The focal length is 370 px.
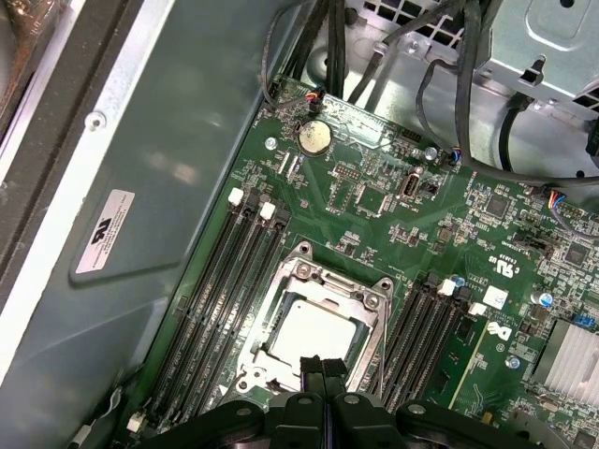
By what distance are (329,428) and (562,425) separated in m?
0.207

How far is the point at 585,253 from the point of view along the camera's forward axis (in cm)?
23.0

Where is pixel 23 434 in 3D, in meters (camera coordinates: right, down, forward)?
(-0.101, 0.075, 0.135)

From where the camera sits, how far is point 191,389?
0.753 feet

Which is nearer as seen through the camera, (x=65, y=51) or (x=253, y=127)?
(x=65, y=51)

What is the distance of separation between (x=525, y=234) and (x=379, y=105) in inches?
4.94

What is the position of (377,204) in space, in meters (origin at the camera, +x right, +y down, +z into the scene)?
(0.049, -0.016, 0.233)

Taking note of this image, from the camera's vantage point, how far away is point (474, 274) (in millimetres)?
232

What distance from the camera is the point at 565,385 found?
22.0cm

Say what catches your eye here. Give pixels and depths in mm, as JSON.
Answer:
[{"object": "coin battery", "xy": [314, 137], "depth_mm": 229}]

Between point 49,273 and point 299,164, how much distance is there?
168mm

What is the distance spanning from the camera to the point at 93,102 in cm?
8.6

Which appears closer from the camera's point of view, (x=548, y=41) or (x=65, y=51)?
(x=65, y=51)

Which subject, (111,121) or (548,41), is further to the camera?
(548,41)

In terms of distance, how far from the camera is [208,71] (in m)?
0.149

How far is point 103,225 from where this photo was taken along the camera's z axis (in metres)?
0.122

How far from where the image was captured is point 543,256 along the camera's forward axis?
0.760ft

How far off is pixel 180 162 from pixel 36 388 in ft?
0.326
